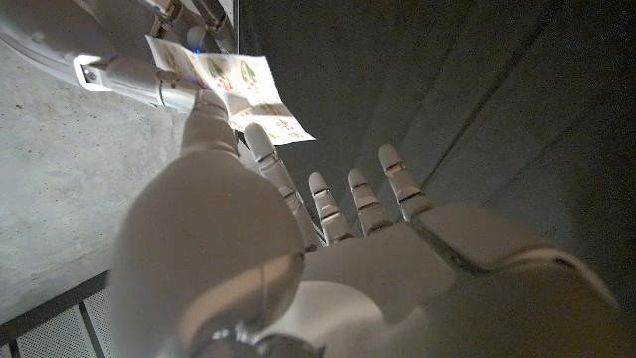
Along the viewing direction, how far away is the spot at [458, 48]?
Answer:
36.1 cm.
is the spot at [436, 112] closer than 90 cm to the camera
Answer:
Yes.
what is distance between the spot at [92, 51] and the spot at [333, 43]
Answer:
48.3 cm.
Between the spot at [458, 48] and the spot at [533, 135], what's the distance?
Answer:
16.9 cm.
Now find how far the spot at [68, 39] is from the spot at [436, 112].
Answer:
46.9 cm.
